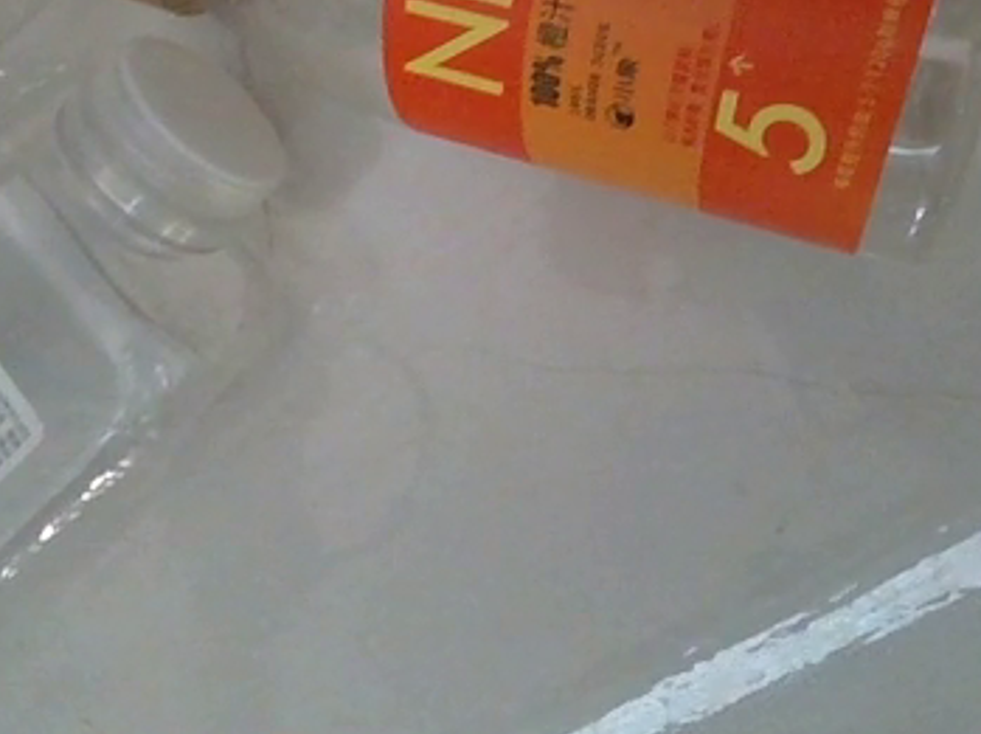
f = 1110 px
- How far sideways must you move the gripper to be aligned with the orange NFC bottle seen at (x=676, y=12)?
(A) left by 2.5 cm
(B) right by 2.5 cm
- (B)
- Please estimate how far the orange NFC bottle seen at (x=676, y=12) lies ahead of the gripper tips along its pointing axis.
(A) 3.6 cm
(B) 15.5 cm
(C) 7.5 cm
(D) 1.7 cm
- (C)
- In the eye-in-hand camera, how far vertically is the orange NFC bottle seen at (x=676, y=12) from the gripper's approach line?
(A) down by 2.9 cm
(B) up by 2.9 cm
- (B)
